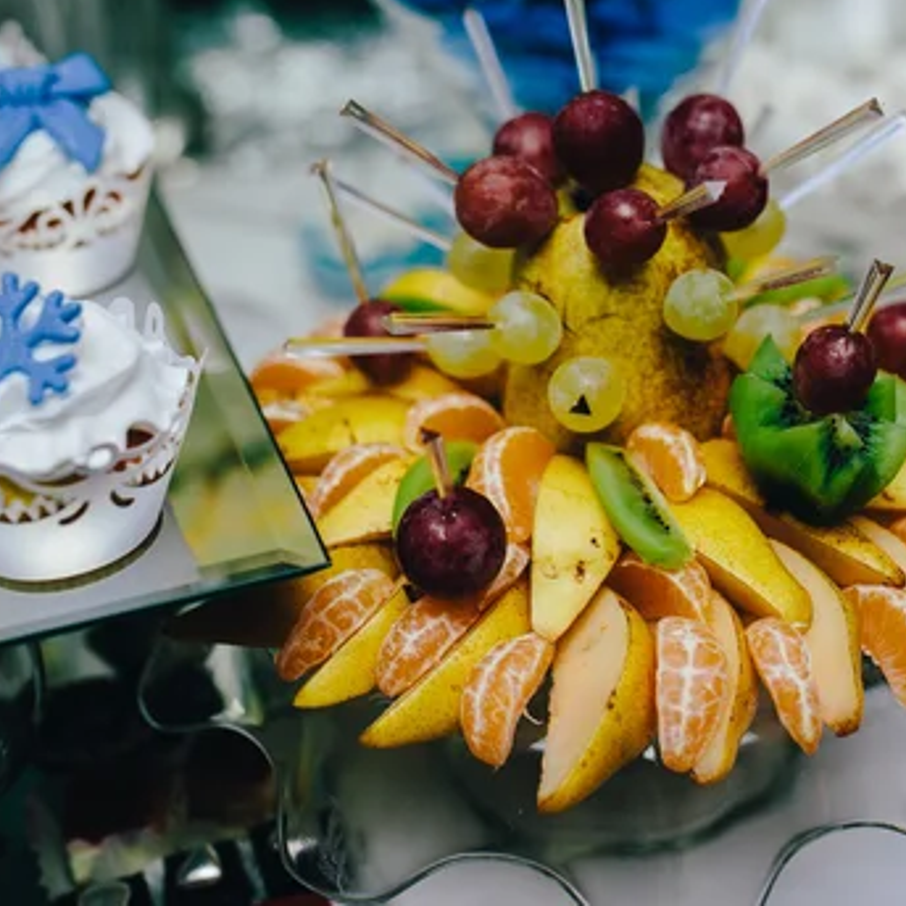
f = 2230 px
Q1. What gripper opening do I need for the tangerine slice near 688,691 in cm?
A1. 1.9

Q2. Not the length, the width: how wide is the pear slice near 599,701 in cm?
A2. 2.8

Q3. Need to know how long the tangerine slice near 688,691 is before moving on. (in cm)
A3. 4.2

